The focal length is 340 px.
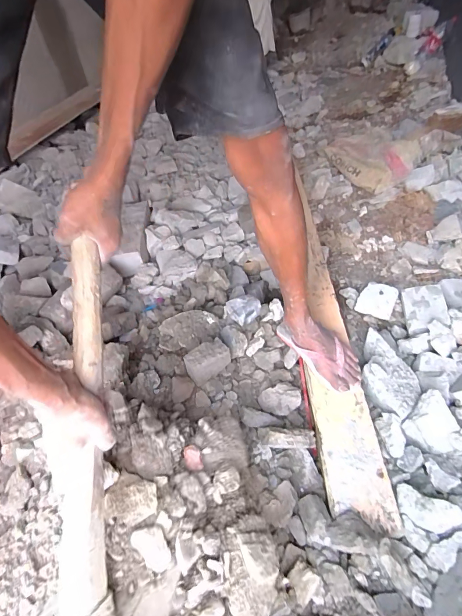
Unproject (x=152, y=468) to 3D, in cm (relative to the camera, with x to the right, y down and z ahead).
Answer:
(-12.3, 25.0, 52.6)

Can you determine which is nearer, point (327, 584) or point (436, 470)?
point (327, 584)

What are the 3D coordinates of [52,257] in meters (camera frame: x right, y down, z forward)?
(-0.631, -0.180, 1.193)

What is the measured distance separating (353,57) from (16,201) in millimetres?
2176

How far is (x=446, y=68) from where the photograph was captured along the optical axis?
5.691 feet

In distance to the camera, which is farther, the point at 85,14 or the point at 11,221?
the point at 85,14

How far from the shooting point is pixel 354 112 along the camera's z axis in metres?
1.719

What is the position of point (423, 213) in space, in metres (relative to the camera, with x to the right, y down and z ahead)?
(0.671, -0.329, 1.176)

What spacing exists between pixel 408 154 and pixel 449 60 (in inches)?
33.37

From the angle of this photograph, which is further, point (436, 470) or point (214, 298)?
point (214, 298)

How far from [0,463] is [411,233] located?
1.324 m

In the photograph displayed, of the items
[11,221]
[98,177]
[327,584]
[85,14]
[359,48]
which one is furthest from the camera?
[359,48]

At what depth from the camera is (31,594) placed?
0.489 m

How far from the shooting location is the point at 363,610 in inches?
19.80

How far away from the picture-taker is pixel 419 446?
70.8 centimetres

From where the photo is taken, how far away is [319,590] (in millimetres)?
524

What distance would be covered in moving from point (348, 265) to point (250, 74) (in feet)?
2.702

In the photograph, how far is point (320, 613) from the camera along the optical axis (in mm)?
509

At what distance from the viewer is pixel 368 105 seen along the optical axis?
174.0 centimetres

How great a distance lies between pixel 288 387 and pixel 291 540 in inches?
11.69

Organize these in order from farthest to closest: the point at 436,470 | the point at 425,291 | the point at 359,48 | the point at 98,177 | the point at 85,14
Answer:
the point at 359,48
the point at 85,14
the point at 425,291
the point at 436,470
the point at 98,177

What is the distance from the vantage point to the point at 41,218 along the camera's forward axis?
1.340 m

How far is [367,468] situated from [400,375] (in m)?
0.237
